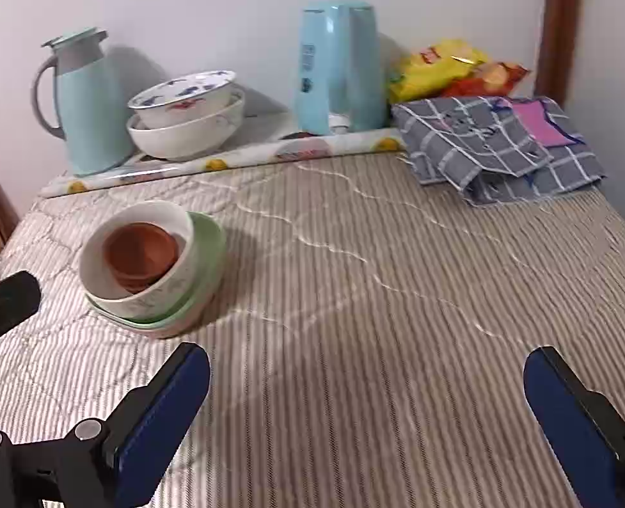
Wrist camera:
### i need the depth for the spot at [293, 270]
40.0 centimetres

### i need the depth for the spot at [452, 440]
25.3 centimetres

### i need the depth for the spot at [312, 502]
23.3 centimetres

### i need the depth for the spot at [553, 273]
35.6 centimetres

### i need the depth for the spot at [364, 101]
54.2 centimetres

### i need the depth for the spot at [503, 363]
29.1 centimetres

